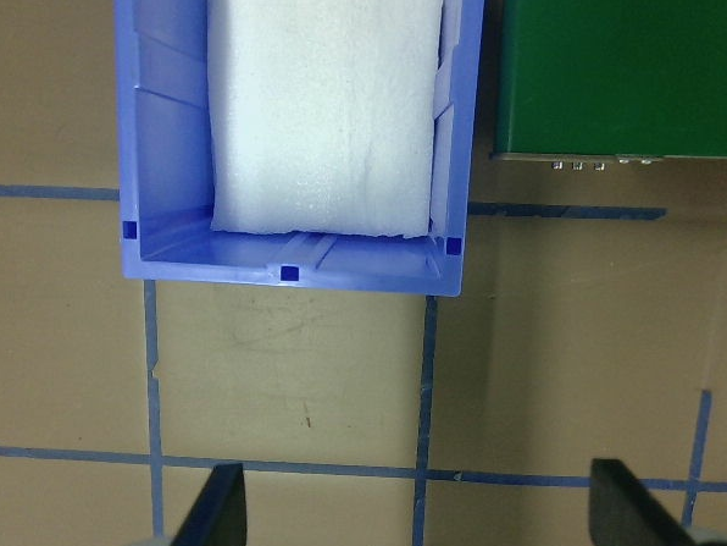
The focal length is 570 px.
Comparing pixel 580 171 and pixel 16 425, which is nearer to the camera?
pixel 580 171

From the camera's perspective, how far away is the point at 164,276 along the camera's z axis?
33.6 centimetres

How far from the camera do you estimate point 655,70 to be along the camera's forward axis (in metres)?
0.365

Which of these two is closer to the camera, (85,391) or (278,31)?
(278,31)

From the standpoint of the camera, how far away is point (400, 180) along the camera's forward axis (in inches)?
16.73

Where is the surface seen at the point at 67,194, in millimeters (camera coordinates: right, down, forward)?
(-246, -65, 472)

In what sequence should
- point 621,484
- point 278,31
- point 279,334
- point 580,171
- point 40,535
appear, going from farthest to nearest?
1. point 40,535
2. point 279,334
3. point 580,171
4. point 278,31
5. point 621,484

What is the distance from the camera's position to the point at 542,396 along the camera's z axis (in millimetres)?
488

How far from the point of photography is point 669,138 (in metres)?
0.371

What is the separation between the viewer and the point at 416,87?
0.412 meters

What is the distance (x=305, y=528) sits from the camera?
0.521 metres

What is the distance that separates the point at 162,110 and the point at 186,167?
0.158 ft

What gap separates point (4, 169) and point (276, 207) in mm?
237

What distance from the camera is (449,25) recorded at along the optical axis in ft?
1.211

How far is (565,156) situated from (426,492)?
0.315 meters

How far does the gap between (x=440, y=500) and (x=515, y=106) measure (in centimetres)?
34.5

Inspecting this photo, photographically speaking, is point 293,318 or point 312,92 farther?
point 293,318

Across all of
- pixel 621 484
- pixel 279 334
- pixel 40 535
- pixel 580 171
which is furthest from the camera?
pixel 40 535

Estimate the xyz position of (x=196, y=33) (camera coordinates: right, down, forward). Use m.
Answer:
(-0.118, -0.169, 0.402)

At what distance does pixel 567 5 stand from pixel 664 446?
14.69 inches

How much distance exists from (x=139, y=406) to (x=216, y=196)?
0.691 ft

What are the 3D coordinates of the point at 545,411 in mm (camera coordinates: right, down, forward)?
(158, 120, 490)

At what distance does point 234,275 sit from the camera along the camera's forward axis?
334 millimetres
